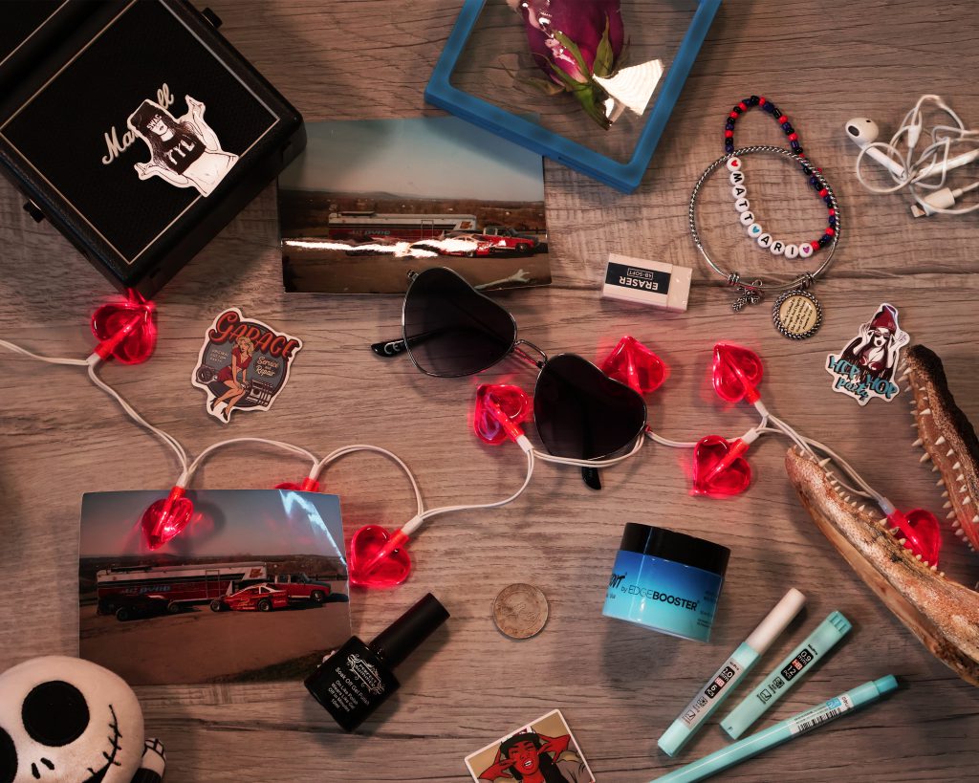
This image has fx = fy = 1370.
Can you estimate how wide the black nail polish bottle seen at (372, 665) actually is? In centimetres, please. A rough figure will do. 4 cm
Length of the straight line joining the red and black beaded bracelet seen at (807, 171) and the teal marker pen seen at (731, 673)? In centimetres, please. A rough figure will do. 29 cm
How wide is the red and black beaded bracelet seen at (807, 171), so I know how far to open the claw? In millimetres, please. 52 mm
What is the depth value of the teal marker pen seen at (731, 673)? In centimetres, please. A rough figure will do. 74 cm
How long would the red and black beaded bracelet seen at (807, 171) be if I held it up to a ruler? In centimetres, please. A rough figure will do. 9 cm
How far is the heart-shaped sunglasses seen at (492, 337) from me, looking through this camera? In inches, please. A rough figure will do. 30 in
